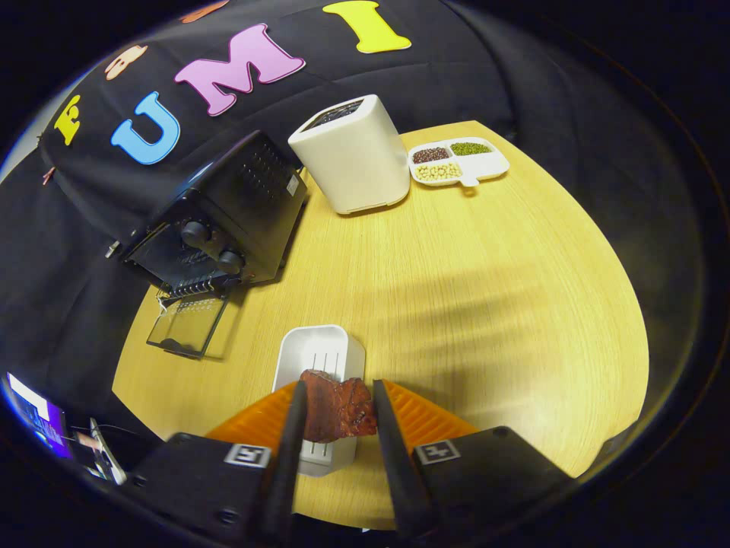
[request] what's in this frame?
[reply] A gripper holds a reddish-brown item over a white slotted bin on a wooden table, with a black toaster oven, a white appliance and a divided dish further back.
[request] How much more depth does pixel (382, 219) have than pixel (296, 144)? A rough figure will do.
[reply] 3 in
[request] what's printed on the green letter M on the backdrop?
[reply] The M is pinkish purple, not green, and nothing is visibly printed on it.
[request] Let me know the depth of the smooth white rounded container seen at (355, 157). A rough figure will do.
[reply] 11 in
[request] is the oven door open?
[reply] Yes, the glass door is folded down.
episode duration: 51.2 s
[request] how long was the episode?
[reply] 51.2 s
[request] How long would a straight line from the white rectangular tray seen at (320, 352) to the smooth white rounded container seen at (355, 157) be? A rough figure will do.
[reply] 10 in
